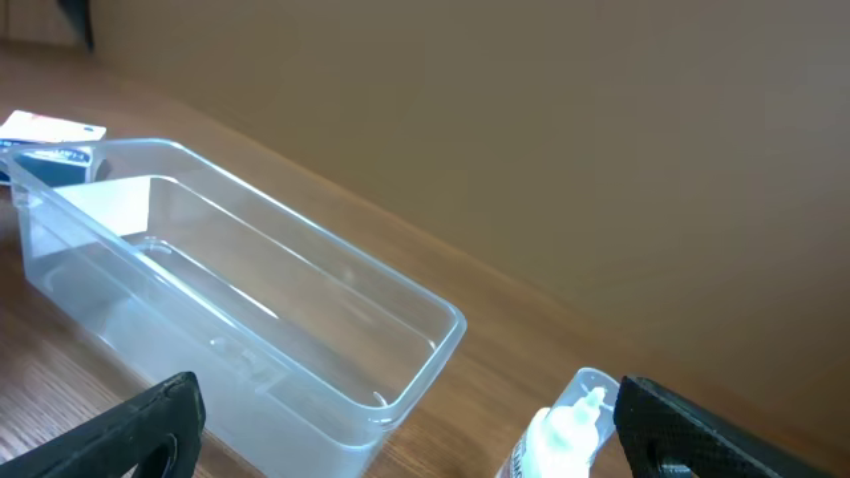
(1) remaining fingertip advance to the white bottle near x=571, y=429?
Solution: About 8.8 centimeters.
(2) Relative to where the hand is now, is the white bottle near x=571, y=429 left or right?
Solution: That's right.
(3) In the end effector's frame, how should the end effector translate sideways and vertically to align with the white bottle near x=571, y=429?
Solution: Move 7.7 centimeters right and 11.0 centimeters down.
